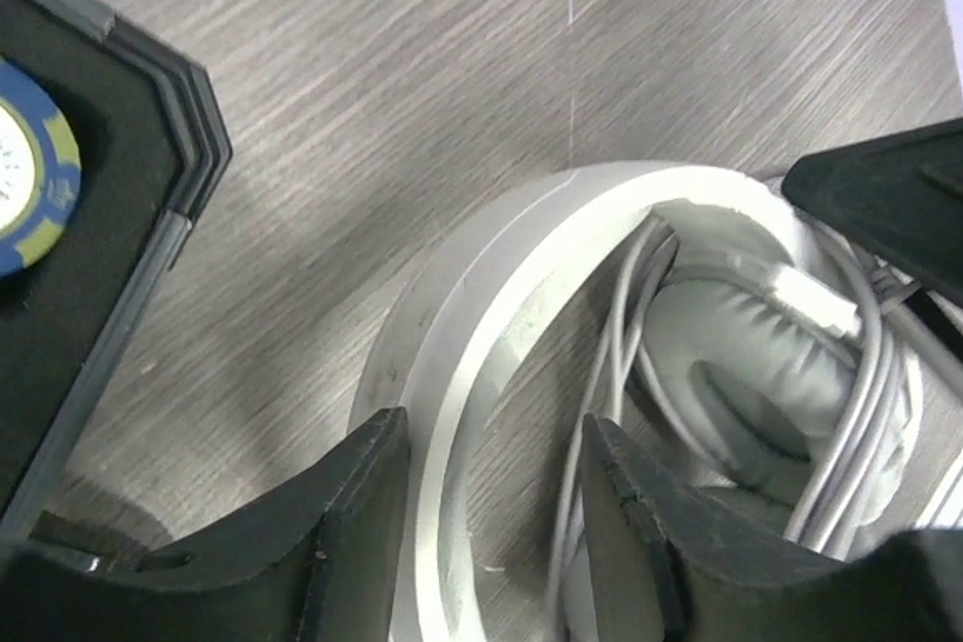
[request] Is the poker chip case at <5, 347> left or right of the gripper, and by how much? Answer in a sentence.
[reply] The horizontal offset in the image from the tool tip to the poker chip case at <5, 347> is 8.2 centimetres left.
